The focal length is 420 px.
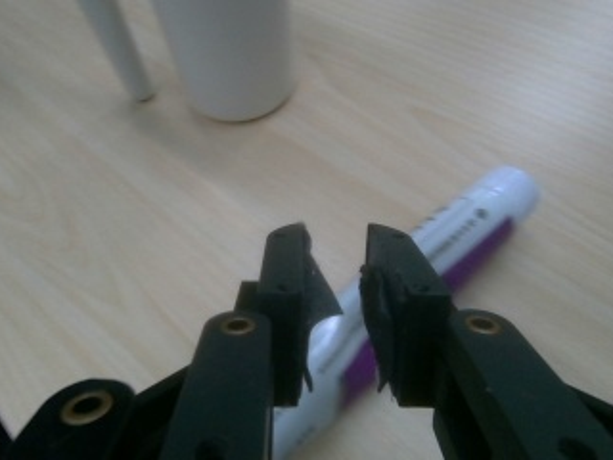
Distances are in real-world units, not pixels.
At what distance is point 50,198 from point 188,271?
9.9cm

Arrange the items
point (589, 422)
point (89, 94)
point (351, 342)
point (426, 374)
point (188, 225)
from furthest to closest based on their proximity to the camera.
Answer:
point (89, 94) → point (188, 225) → point (351, 342) → point (426, 374) → point (589, 422)

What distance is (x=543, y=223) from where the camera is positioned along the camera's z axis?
205 millimetres

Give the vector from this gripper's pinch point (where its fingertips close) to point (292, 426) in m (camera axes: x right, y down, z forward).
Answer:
(-0.011, 0.059, 0.026)

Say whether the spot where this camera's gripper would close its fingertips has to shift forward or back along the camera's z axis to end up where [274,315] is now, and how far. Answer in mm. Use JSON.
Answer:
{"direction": "back", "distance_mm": 38}

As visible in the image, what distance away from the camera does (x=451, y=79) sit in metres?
0.27

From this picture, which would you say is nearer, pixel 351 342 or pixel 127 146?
pixel 351 342

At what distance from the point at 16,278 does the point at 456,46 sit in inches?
11.79

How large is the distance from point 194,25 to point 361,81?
11.4 centimetres

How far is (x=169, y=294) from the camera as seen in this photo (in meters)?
0.20

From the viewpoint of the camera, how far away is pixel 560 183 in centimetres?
21.8

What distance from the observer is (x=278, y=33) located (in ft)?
0.71

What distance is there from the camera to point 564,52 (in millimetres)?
276

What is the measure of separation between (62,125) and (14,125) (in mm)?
33

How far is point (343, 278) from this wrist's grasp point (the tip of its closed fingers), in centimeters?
8.4

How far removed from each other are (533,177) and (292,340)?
0.20 metres

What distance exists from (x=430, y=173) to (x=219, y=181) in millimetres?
115

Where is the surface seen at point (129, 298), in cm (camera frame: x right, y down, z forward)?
(-8.4, 3.2, 19.5)

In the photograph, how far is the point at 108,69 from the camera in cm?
29.1

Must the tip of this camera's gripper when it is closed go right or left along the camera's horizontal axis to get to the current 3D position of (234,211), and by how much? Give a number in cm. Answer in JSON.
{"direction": "left", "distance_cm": 4.4}

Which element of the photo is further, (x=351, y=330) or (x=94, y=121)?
(x=94, y=121)

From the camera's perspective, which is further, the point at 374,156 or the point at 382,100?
the point at 382,100

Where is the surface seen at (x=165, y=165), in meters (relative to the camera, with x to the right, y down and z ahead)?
(-0.081, -0.037, 0.238)

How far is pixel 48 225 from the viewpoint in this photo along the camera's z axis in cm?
22.0

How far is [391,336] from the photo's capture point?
79 mm

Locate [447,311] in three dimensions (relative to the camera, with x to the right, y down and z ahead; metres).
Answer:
(0.025, 0.014, 0.074)

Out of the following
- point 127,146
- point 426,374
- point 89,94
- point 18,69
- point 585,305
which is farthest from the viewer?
point 18,69
